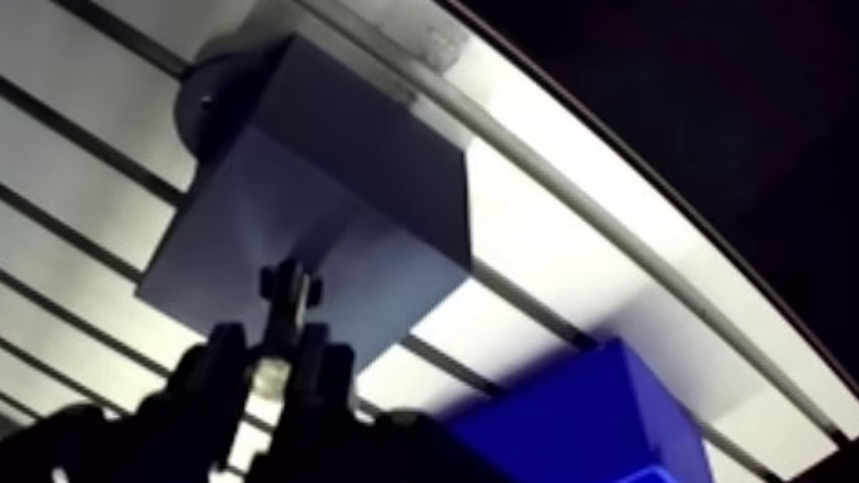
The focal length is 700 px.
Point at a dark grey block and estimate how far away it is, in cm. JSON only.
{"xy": [334, 186], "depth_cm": 18.0}
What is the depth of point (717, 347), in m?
0.302
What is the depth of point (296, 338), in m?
0.177
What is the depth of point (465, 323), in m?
0.302
